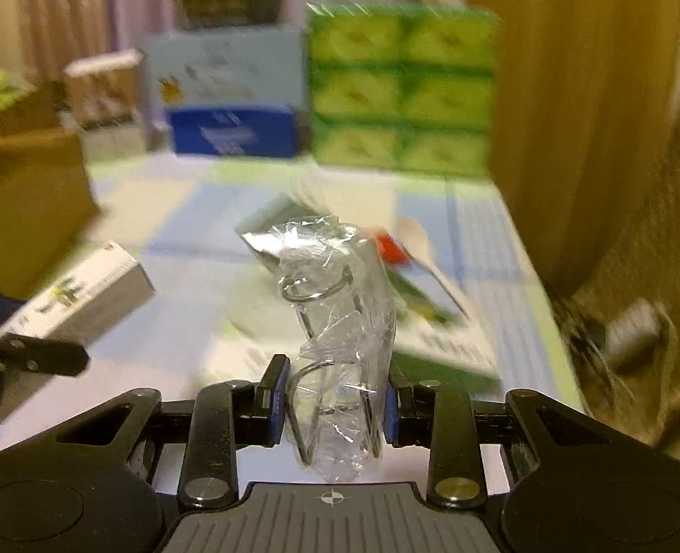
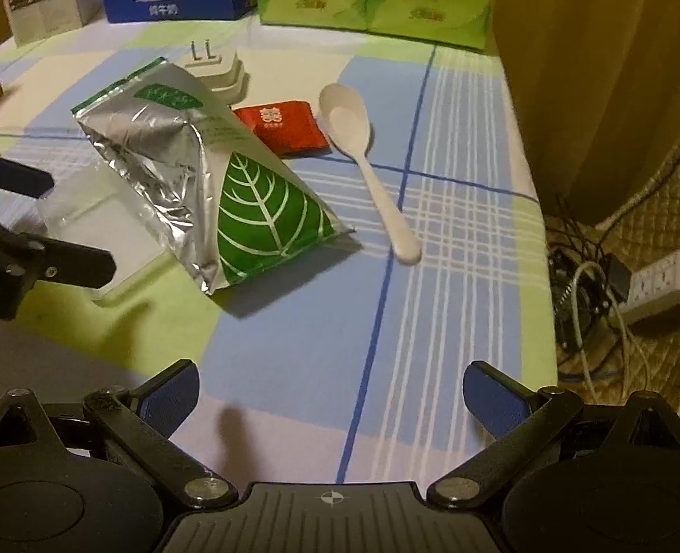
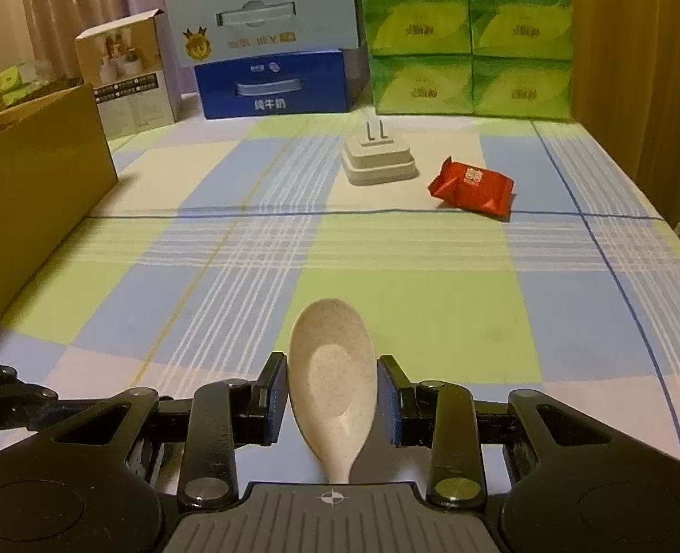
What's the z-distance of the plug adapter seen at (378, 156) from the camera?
37.5 cm
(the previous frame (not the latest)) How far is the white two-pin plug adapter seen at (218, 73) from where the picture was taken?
30.8 cm
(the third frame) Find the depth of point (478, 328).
23.7 cm
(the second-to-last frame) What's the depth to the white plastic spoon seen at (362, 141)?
28.4 cm
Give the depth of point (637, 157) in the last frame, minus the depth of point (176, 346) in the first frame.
35.3 cm
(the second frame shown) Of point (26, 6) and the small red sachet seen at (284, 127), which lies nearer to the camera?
the small red sachet seen at (284, 127)
